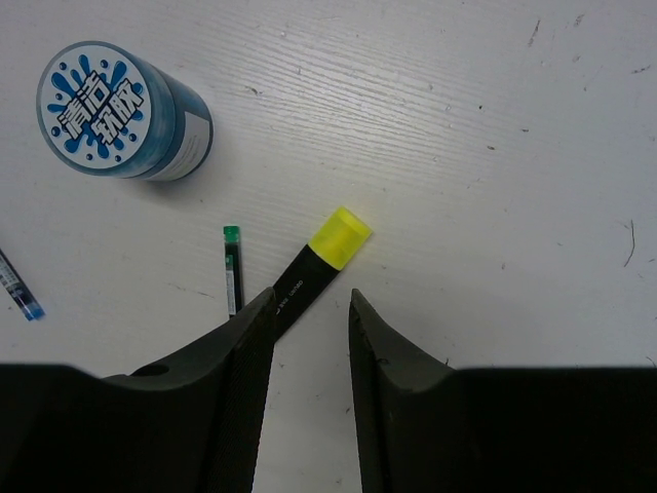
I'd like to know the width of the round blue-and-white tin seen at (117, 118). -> 6.1 cm
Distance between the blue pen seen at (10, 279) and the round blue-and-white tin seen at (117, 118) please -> 17.3 cm
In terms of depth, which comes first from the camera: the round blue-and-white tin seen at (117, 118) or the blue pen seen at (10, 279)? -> The round blue-and-white tin
